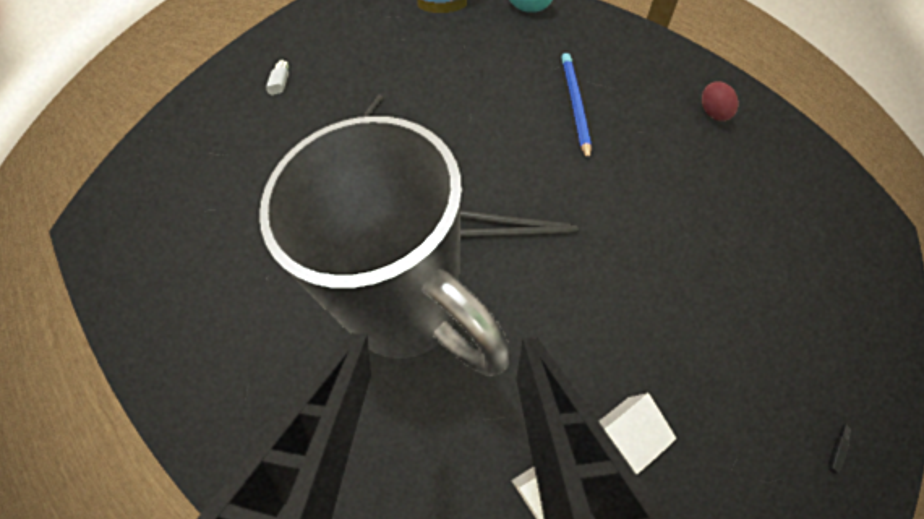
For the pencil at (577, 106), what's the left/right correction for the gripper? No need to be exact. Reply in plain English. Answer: Taken left-right from the claw, the pencil at (577, 106) is located 106 mm right.
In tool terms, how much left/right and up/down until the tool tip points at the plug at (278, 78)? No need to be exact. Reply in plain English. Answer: Getting the TCP in line with the plug at (278, 78) takes 165 mm left and 110 mm up.
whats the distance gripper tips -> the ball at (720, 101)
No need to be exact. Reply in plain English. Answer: The gap between the jaw tips and the ball at (720, 101) is about 351 mm.
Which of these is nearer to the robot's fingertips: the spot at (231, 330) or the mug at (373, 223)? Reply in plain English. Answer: Checking the spot at (231, 330) against the mug at (373, 223), the one nearer my gripper is the mug at (373, 223).
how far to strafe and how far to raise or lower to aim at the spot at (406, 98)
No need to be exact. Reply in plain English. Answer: In the wrist camera view, aligning the jaws with the spot at (406, 98) takes a move of 37 mm left and 80 mm up.
